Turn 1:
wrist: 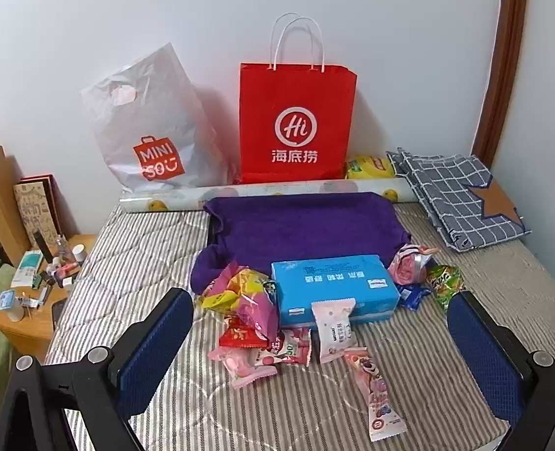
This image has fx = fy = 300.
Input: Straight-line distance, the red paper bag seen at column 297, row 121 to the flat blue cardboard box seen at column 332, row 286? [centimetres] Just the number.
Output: 35.3
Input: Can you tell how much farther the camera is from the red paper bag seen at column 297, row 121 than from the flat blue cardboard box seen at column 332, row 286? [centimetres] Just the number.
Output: 21.0
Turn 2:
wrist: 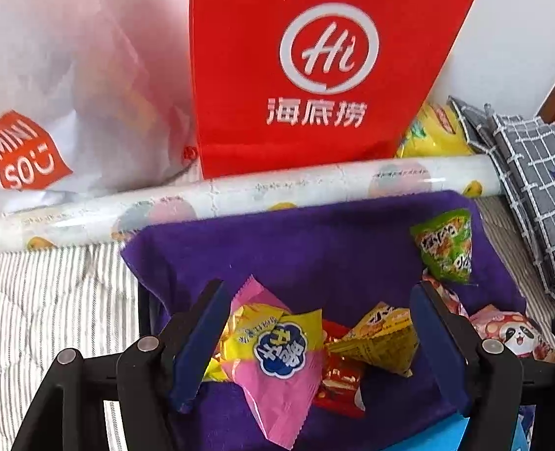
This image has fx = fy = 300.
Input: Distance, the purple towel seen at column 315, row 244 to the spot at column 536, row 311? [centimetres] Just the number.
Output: 28.7
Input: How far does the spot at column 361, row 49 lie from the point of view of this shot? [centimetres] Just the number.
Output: 21.4
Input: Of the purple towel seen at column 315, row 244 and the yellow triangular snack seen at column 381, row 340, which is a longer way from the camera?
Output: purple towel
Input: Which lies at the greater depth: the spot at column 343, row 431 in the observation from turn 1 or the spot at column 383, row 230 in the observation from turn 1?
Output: spot at column 383, row 230 in the observation from turn 1
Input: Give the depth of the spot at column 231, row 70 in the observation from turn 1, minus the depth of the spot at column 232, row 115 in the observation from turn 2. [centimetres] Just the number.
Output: 34.5
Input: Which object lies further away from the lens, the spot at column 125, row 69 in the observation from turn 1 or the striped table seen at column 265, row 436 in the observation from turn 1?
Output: spot at column 125, row 69 in the observation from turn 1
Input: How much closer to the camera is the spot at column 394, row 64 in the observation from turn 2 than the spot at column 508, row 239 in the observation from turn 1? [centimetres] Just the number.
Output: 28.8
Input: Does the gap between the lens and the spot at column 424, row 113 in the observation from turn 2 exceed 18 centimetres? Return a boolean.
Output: True
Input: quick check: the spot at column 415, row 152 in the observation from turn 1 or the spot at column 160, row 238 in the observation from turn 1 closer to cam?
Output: spot at column 160, row 238 in the observation from turn 1
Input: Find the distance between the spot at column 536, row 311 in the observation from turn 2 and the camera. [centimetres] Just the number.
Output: 25.5
